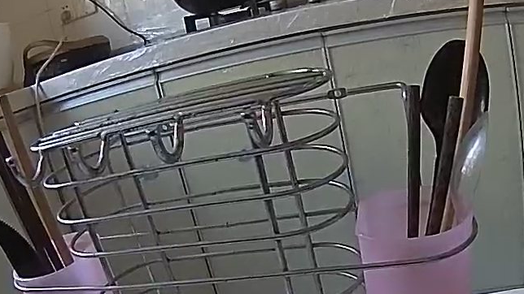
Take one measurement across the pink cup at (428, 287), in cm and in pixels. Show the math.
True size: about 5.2 cm
Edges: (365, 286), (470, 288)
Apparent size = sqrt((470 - 365)^2 + (288 - 286)^2) = 105 px
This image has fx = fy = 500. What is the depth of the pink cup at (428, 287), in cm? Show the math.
Distance from the camera = focal length * true size / apparent size = 500 * 5.2 / 105 = 24.8 cm
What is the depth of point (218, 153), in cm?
115.5
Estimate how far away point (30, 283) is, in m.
0.272
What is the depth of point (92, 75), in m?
1.123
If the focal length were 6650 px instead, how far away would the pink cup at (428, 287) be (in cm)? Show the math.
Distance from the camera = focal length * true size / apparent size = 6650 * 5.2 / 105 = 329.3 cm
